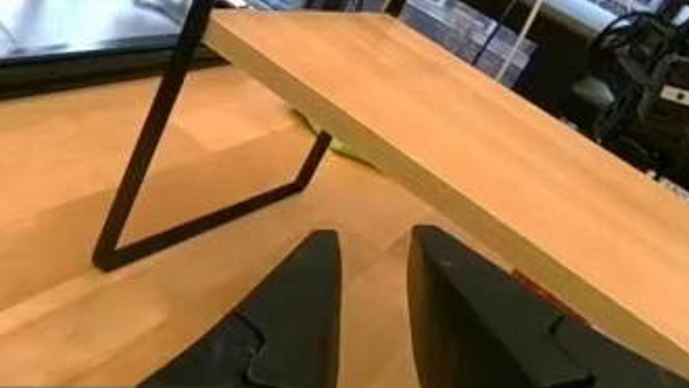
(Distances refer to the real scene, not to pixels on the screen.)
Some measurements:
how far between pixel [163, 320] and pixel [349, 226] 185 mm.
Tell me how far into the scene pixel [575, 261] sits, measured from the camera. 236 mm.
What is the distance between the camera and pixel [163, 320]? 329 mm.
Can you tell how far pixel [489, 232] is from the camera? 239 mm.
Estimate depth: pixel [280, 153]. 533 mm.
